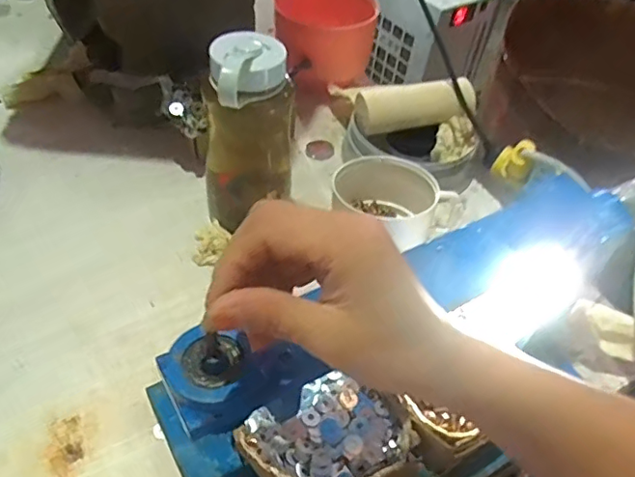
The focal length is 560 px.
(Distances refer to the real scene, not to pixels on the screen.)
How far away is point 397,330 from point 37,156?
0.598m

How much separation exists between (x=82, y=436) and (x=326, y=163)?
0.422m

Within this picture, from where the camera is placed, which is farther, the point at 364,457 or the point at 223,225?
the point at 223,225

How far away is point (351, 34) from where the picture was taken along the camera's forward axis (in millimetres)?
765

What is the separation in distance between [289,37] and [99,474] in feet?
1.855

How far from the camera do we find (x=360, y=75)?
81.4 cm

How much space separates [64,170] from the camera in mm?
677

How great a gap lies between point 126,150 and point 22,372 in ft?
1.051

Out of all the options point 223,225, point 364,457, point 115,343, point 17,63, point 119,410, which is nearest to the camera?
point 364,457

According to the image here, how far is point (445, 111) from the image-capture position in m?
0.681

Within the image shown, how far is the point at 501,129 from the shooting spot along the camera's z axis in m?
1.237

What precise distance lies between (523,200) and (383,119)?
25.9cm

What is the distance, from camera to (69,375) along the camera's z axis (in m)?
0.494

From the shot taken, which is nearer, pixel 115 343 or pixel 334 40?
pixel 115 343

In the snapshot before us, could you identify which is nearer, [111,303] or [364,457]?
[364,457]

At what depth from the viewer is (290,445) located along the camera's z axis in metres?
0.426

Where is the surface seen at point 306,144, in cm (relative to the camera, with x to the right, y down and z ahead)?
(-1.5, -12.5, 74.0)

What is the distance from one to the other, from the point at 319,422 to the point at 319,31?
0.519 m

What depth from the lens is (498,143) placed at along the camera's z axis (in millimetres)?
1272

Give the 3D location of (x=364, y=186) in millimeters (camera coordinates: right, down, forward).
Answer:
(54, -60, 642)

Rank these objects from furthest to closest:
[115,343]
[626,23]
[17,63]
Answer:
1. [626,23]
2. [17,63]
3. [115,343]

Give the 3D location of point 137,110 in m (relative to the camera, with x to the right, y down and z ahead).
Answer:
(-0.233, -0.165, 0.718)

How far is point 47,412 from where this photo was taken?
1.539ft
